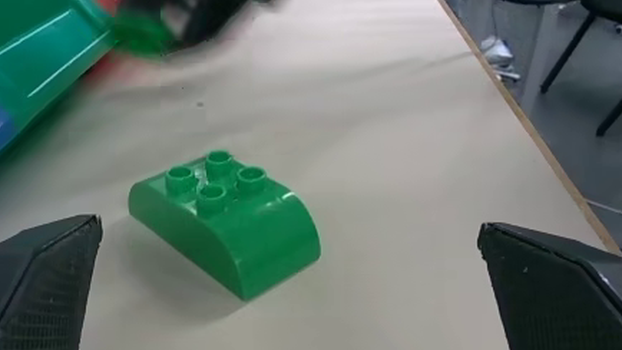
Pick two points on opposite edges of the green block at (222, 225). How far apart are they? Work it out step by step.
Real span ≈ 3.6 cm
Edges: (195, 262), (264, 170)
Span in the image = √((264 − 195)² + (262 − 170)²) = 115 px
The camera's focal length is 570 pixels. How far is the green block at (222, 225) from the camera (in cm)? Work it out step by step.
Depth = focal length × real span ÷ span in the image = 570 × 3.6 ÷ 115 = 17.8 cm
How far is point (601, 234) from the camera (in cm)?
18.8
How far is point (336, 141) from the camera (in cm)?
25.0
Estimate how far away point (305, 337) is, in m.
0.15
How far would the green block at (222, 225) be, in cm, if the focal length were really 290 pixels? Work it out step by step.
Depth = focal length × real span ÷ span in the image = 290 × 3.6 ÷ 115 = 9.1 cm
